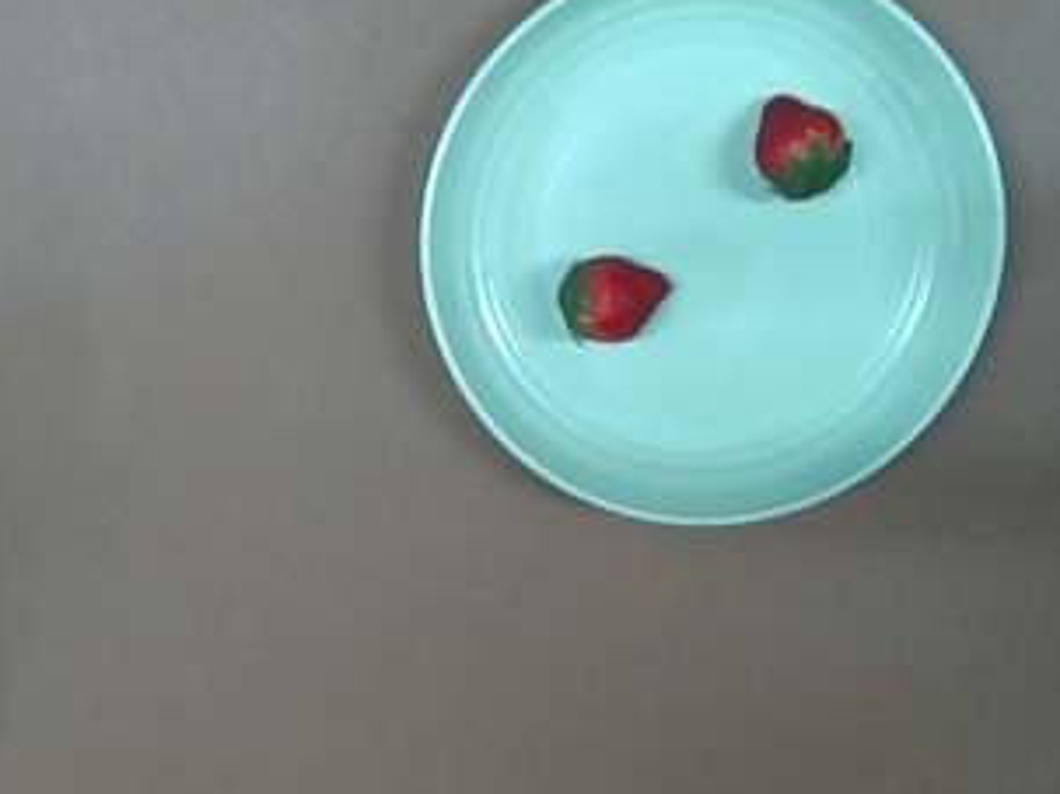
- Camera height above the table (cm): 50.2
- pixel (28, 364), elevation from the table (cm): 0.0
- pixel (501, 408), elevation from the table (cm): 1.9
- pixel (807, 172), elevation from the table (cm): 2.8
